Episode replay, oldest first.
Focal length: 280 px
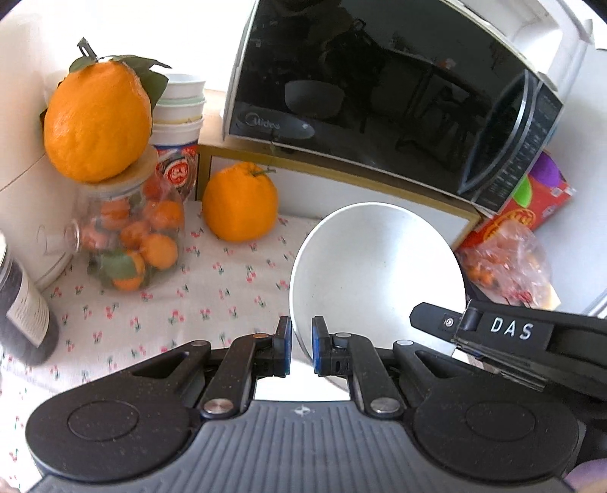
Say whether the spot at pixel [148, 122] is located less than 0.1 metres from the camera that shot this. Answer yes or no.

no

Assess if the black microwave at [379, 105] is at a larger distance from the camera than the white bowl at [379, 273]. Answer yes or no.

yes

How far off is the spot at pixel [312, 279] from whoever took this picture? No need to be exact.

0.17 metres

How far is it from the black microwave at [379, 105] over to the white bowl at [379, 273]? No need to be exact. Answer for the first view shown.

0.21 metres

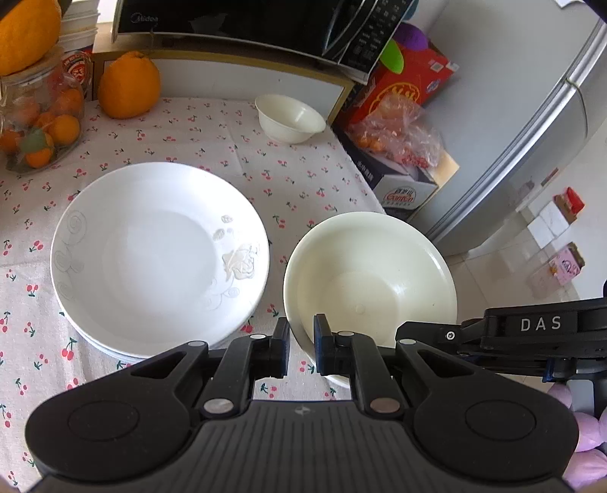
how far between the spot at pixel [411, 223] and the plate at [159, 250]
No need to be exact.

0.84 metres

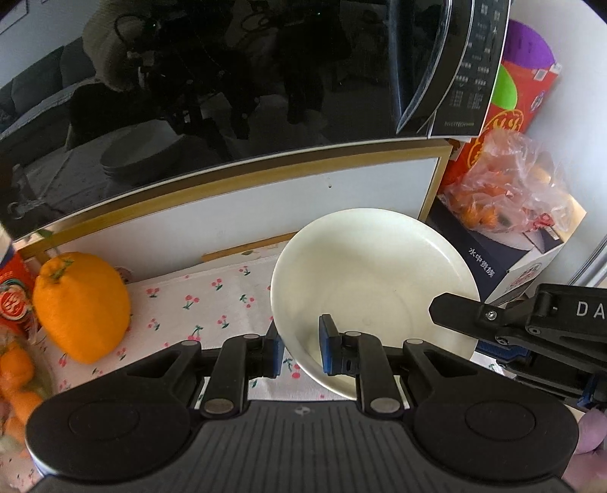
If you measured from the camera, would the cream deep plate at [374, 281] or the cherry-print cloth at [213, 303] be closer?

the cream deep plate

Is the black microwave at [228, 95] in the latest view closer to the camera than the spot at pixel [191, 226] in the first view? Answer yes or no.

yes

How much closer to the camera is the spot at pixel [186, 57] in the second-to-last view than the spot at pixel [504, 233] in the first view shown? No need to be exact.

0.21 metres

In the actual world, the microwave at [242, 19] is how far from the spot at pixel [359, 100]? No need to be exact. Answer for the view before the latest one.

0.45 metres

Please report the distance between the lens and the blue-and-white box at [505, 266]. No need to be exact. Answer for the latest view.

0.38 metres

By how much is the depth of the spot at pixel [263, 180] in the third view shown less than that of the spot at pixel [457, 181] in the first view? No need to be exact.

0.09 metres

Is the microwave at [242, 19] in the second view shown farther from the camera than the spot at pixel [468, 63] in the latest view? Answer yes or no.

yes

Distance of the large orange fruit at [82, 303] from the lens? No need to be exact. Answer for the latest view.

0.17 metres

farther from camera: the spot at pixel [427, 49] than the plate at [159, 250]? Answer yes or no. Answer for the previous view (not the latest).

yes

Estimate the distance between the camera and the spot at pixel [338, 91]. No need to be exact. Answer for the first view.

0.27 metres

